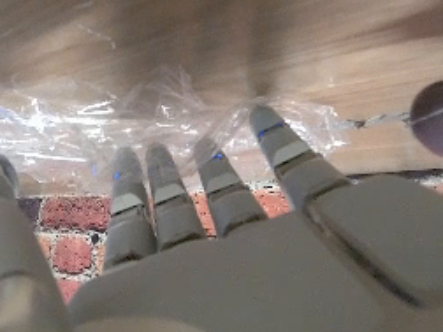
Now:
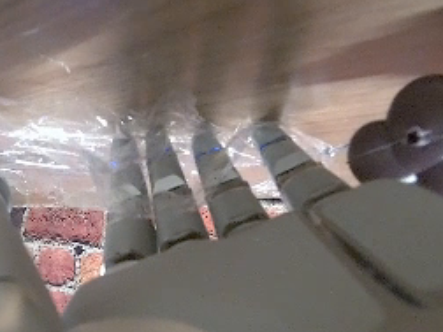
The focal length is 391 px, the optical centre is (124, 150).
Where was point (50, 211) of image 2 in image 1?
[66, 201]
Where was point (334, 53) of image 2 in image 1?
[393, 14]
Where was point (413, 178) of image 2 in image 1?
out of view
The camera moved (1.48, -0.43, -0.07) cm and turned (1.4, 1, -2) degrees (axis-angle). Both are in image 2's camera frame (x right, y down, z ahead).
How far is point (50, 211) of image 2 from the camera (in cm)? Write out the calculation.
Match in image 1: (66, 201)
Lens distortion: small
Corrected for the turn = (66, 201) rotated by (-1.4, -1, 2) degrees = (57, 209)
Shift in x = 57 - 50 = 7 px, too small to triangulate
Depth by eye ≈ 72.6 cm
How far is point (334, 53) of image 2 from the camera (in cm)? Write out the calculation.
Match in image 1: (393, 14)
Lens distortion: small, but non-square pixels can throw off triangulation
Depth by eye ≈ 11.8 cm
